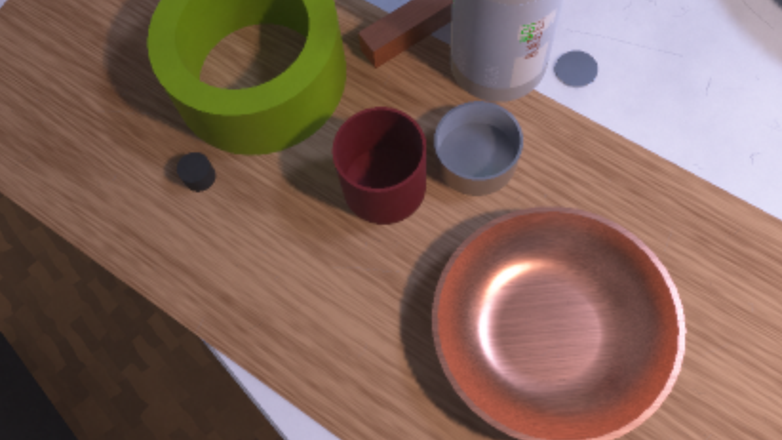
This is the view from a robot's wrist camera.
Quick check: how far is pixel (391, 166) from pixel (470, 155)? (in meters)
0.05 m.
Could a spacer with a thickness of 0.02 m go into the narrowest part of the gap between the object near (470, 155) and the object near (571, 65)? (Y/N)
Y.
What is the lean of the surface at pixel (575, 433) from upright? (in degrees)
40°.
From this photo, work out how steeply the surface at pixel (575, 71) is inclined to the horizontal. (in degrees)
0°.
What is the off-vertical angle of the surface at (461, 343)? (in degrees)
49°.
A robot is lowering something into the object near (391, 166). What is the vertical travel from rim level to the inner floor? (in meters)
0.04 m.
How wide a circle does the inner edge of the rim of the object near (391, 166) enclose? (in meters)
0.04 m.
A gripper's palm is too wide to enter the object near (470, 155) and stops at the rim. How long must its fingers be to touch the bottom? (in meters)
0.02 m.
